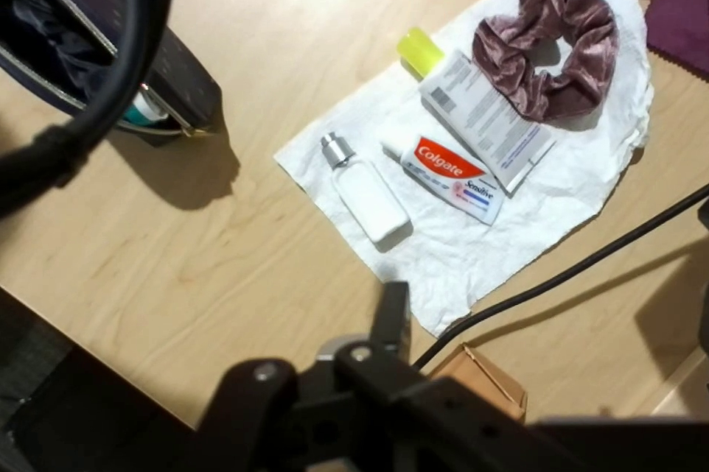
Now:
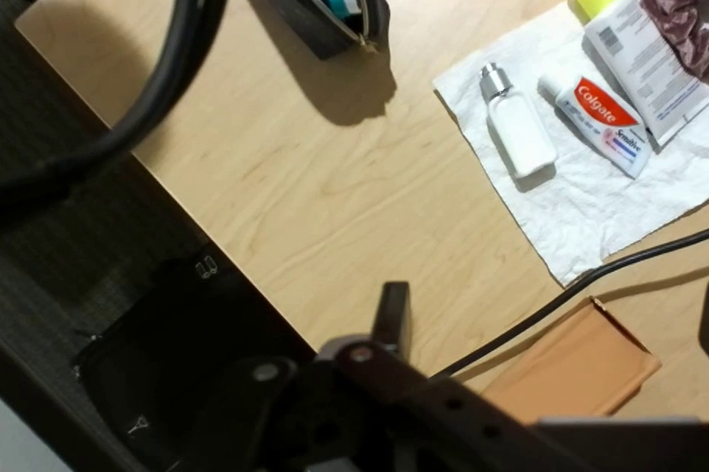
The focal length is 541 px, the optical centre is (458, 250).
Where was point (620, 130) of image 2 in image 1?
[470, 181]
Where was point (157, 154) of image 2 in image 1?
[2, 262]
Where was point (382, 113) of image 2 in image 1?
[229, 192]
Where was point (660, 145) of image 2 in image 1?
[510, 191]
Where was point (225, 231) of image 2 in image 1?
[86, 330]
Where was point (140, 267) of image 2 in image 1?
hidden
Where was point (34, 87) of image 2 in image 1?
out of view
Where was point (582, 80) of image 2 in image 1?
[422, 140]
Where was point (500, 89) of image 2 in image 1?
[341, 158]
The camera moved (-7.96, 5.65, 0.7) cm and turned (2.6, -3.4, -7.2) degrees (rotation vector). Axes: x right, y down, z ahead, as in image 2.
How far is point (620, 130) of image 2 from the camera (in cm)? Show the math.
Same point in image 1: (470, 181)
Lens distortion: small
With the camera's turn undone = (470, 181) rotated by (-2.6, 3.4, 7.2) degrees = (509, 210)
Disparity in x = 509 − 620 = -111 px
Pixels from centre = 509 − 458 = 51 px
Depth = (focal length × move right − pixels from centre × move ahead) ÷ disparity = (541 × (-7.96) − 51 × 0.7) ÷ (-111) = (-4306.36 − 35.7) ÷ (-111) = -4342.06 ÷ (-111) = 39.1 cm
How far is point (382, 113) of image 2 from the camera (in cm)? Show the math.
Same point in image 1: (229, 192)
Lens distortion: small
With the camera's turn undone = (229, 192) rotated by (-2.6, 3.4, 7.2) degrees = (274, 192)
Disparity in x = 274 − 382 = -108 px
Pixels from centre = 274 − 458 = -184 px
Depth = (focal length × move right − pixels from centre × move ahead) ÷ disparity = (541 × (-7.96) − (-184) × 0.7) ÷ (-108) = (-4306.36 − (-128.8)) ÷ (-108) = -4177.56 ÷ (-108) = 38.7 cm
